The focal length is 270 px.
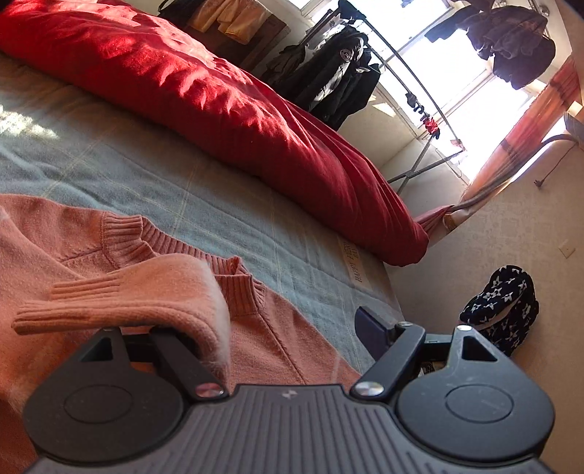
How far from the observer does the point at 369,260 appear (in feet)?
2.299

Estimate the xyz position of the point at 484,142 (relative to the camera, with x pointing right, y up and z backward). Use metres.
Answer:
(1.637, 0.873, -1.726)

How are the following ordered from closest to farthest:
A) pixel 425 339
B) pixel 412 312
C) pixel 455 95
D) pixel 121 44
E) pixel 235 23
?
pixel 425 339
pixel 121 44
pixel 235 23
pixel 412 312
pixel 455 95

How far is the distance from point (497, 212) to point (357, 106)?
1181 millimetres

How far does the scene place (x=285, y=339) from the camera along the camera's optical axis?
29.9 cm

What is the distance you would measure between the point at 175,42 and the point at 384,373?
68.9 cm

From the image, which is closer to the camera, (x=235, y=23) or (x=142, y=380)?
(x=142, y=380)

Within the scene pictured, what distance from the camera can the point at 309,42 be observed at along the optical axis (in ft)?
4.353

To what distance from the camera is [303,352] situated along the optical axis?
31.5 centimetres

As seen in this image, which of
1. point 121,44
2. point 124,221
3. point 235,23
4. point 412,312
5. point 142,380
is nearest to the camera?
point 142,380

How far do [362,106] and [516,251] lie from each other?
1390mm

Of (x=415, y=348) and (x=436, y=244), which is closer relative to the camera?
(x=415, y=348)

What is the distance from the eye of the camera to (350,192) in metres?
0.610

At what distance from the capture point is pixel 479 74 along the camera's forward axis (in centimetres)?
180.4

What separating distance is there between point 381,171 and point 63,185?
2639 mm

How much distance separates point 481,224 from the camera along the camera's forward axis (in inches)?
55.75

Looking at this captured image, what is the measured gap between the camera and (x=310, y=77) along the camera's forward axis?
3.669ft

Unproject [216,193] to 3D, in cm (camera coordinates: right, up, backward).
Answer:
(-11.3, 8.3, -40.7)

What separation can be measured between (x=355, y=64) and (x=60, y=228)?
144.4cm

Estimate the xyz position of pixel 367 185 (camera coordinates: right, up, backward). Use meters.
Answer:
(0.196, 0.153, -0.652)

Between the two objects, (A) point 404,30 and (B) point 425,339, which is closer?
(B) point 425,339

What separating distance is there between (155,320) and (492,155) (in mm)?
1969

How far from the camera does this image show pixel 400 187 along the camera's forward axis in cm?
216.3
